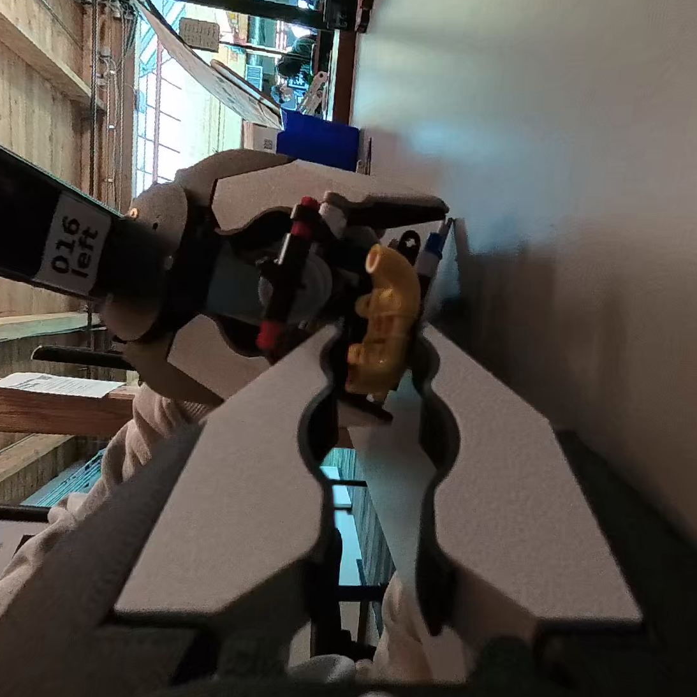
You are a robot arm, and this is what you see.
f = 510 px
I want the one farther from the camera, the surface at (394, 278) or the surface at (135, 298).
The surface at (135, 298).

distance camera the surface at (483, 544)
Approx. 7.0 cm.

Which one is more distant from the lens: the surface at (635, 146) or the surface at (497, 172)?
The surface at (497, 172).

